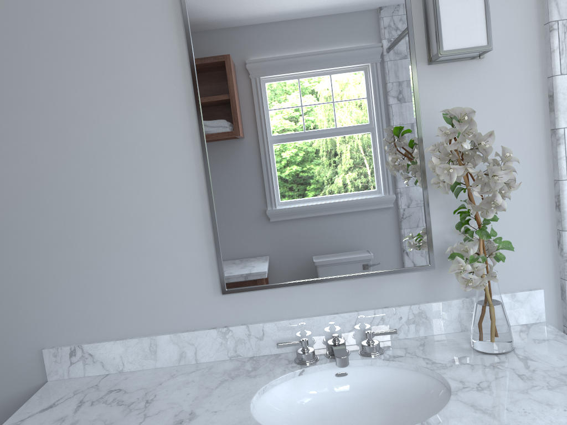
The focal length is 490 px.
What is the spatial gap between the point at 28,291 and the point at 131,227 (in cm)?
41

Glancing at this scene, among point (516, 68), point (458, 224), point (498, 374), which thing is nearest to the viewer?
point (498, 374)

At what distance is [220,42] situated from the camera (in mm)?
1506

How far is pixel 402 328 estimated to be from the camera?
161 cm

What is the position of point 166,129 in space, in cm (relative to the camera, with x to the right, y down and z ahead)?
(-37, -26, 156)

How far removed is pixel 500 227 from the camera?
5.24ft

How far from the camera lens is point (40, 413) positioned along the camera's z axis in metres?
1.41

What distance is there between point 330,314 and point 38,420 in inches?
35.7

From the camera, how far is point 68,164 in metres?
1.57

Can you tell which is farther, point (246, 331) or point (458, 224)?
point (246, 331)

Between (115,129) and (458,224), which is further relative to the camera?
(115,129)

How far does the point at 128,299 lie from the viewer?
63.8 inches

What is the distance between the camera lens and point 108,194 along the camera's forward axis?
5.19 ft

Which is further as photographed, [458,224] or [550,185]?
[550,185]

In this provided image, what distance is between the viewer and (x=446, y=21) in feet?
4.73

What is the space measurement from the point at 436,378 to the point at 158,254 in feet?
3.04

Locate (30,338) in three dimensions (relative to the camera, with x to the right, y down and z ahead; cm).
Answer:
(-84, 42, 163)

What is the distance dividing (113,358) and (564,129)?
162cm

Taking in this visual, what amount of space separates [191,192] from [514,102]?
107cm

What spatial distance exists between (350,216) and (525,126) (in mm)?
625

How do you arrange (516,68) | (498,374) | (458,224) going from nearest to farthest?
(498,374) → (458,224) → (516,68)

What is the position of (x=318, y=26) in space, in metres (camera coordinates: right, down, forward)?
(0.11, -0.57, 1.50)

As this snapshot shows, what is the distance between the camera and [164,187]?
158cm
